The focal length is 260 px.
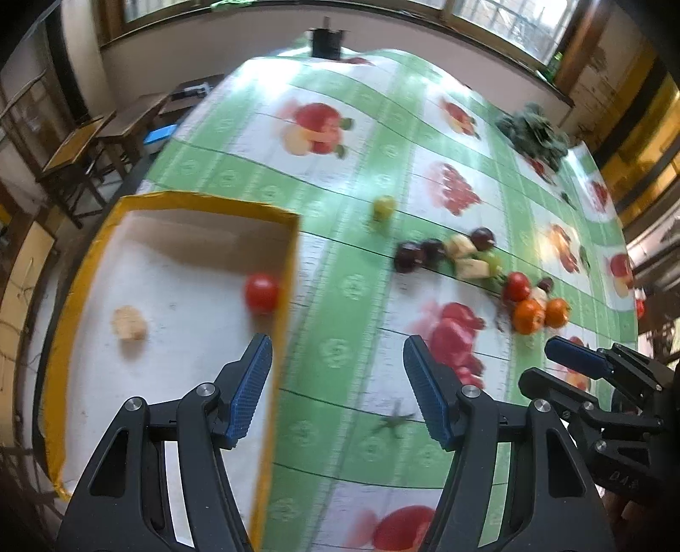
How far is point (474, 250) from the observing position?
0.777ft

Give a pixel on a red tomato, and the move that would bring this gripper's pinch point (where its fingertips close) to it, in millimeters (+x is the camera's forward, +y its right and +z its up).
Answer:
[262, 292], offset (51, -52, 24)

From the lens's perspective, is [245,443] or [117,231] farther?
[117,231]

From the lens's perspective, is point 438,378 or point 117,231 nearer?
point 438,378

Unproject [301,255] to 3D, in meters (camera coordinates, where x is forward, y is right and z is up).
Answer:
(0.230, -0.031, 0.020)

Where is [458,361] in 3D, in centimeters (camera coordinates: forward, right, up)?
(20.5, 10.7, -7.4)

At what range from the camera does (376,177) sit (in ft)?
0.926

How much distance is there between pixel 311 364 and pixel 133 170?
329 millimetres

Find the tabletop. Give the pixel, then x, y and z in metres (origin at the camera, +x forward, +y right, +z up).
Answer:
(353,289), at (0.222, 0.014, -0.010)

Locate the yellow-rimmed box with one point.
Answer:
[200,201]

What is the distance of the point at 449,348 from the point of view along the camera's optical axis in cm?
20.8

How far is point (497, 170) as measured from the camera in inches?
13.20

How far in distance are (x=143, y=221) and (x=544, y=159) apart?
71.8cm

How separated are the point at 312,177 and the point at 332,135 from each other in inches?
2.59

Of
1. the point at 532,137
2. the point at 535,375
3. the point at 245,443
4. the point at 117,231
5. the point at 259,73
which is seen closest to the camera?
the point at 535,375

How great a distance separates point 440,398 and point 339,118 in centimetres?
31.9

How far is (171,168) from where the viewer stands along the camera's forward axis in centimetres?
22.9

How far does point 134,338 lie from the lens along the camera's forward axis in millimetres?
161

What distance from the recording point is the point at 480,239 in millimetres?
239

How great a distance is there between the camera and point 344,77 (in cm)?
29.6
